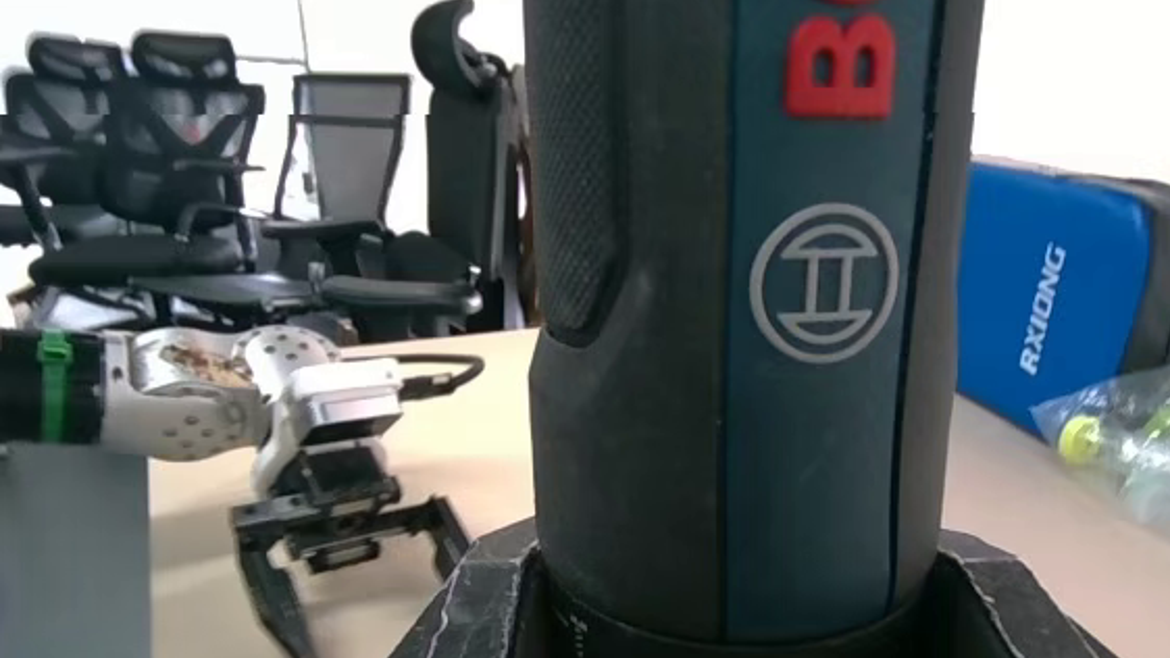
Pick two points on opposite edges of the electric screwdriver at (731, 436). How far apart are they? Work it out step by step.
True size ≈ 3.5 cm
Opposite edges: (533, 436), (946, 436)
Apparent size = 946 − 533 = 413 px
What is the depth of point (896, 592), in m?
0.071
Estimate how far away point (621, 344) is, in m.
0.062
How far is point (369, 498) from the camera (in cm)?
38.0
